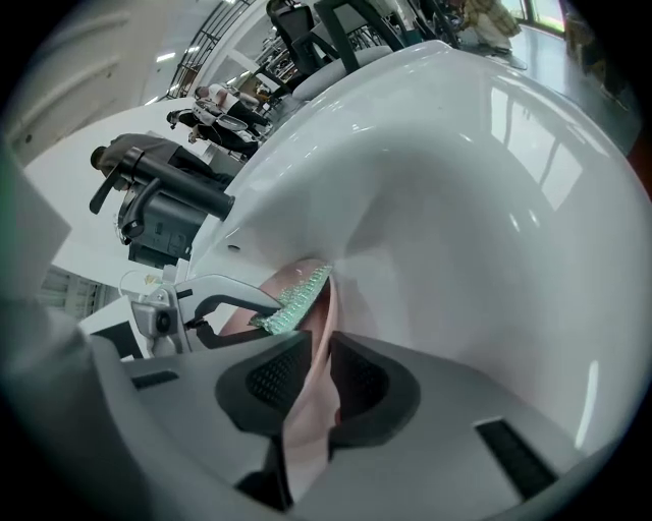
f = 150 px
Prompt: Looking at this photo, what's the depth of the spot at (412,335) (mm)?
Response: 120

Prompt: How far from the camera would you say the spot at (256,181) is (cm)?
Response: 16.9

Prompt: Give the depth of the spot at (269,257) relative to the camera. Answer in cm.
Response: 22.9

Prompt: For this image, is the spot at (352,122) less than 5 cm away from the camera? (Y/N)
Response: N.

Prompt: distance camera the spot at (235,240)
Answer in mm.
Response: 203

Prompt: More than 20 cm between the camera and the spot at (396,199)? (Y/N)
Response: N.

